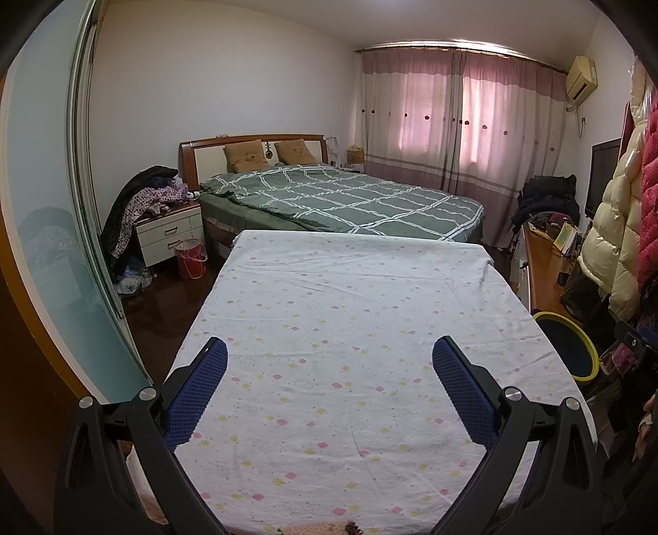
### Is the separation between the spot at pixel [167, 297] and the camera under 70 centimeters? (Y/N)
N

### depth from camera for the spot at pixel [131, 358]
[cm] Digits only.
77.4

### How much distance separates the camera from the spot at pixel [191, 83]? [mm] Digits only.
1613

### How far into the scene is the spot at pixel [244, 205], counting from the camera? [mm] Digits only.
1627

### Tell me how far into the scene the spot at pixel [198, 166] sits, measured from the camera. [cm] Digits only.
197.1

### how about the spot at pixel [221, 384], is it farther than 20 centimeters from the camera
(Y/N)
Y

